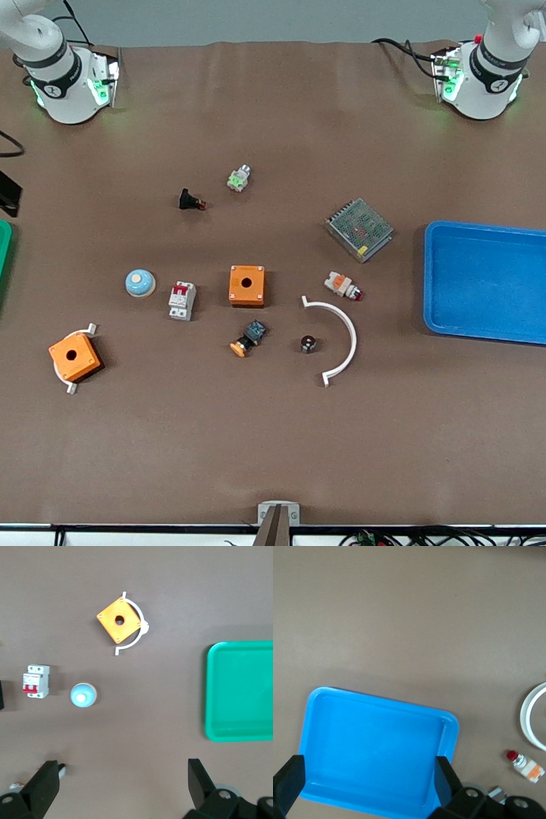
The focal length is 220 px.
> How far past the fingertips, in the pointing direction, is the tray at 376,745 (cm)? Digits only.
33.9
